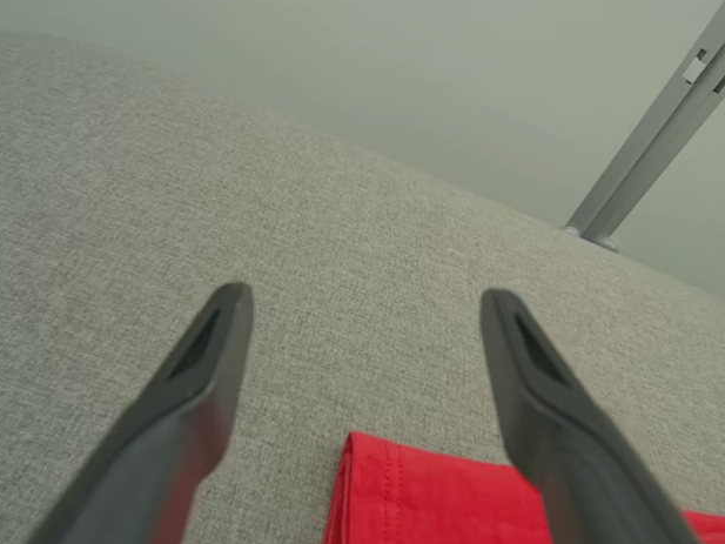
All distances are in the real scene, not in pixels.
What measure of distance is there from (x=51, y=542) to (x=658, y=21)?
72.9cm

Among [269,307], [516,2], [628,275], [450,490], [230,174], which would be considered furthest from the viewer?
[516,2]

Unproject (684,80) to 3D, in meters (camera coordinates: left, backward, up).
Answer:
(-0.371, -0.668, 0.220)

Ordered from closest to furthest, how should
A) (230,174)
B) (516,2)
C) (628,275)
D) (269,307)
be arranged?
(269,307) → (230,174) → (628,275) → (516,2)

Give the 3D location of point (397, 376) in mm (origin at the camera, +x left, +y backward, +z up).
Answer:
(-15, -252, -46)

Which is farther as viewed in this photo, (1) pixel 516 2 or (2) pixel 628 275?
(1) pixel 516 2

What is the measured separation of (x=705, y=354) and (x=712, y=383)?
0.030 metres

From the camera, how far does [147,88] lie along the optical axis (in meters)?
0.367

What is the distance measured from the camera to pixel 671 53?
64.4 centimetres

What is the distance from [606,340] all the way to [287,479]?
0.218m

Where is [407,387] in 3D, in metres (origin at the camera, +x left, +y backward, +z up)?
(-0.019, -0.249, -0.050)

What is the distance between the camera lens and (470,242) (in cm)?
36.7

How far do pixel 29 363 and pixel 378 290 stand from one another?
0.159 meters

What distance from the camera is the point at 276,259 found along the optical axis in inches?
11.08

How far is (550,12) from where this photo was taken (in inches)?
24.51

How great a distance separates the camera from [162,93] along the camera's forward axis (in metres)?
0.370

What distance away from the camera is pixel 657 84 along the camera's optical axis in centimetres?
66.4

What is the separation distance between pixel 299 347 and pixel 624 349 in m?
0.199

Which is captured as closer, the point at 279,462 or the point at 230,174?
the point at 279,462

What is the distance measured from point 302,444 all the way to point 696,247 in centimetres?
75.9

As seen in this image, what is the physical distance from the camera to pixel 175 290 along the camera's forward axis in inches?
9.52

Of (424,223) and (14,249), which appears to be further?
(424,223)

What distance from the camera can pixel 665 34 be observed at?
0.633 m
